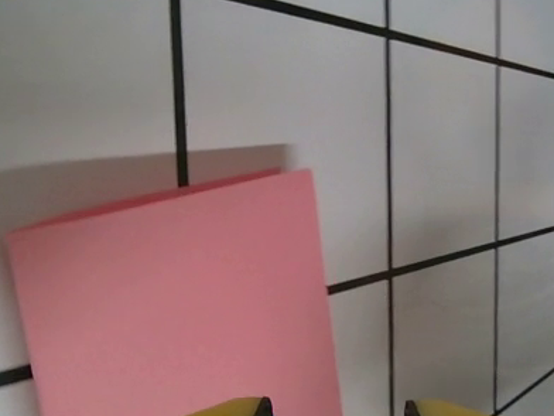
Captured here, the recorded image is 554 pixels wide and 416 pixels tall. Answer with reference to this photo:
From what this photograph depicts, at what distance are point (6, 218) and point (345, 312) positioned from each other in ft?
0.416

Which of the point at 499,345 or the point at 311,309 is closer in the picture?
the point at 311,309

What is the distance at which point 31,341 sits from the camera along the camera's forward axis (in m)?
0.140

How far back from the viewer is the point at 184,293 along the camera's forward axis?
167 mm

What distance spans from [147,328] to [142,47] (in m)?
0.077

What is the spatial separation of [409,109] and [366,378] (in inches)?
4.55

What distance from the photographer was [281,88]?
7.49 inches

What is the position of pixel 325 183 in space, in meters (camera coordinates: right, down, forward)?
(0.018, -0.009, 0.206)

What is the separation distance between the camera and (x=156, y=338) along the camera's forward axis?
162 mm

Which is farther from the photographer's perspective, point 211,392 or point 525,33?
point 525,33

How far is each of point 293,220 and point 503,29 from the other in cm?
18.6

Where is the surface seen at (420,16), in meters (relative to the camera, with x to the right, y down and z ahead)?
(0.063, -0.084, 0.243)

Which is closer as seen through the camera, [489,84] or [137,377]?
[137,377]

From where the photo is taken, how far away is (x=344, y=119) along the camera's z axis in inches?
8.35

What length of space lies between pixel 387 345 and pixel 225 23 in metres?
0.146

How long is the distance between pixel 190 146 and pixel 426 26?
13.7 centimetres

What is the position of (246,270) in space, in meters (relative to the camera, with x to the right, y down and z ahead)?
(-0.009, 0.020, 0.183)

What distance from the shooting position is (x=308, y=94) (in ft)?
0.652

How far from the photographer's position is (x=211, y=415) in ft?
0.270

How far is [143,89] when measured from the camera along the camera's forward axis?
0.514 feet

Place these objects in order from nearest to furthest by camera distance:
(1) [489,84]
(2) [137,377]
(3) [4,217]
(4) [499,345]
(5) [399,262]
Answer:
(3) [4,217], (2) [137,377], (5) [399,262], (1) [489,84], (4) [499,345]

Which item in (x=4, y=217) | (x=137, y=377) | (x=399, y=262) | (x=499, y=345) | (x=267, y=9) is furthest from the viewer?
(x=499, y=345)

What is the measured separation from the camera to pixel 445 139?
0.859ft
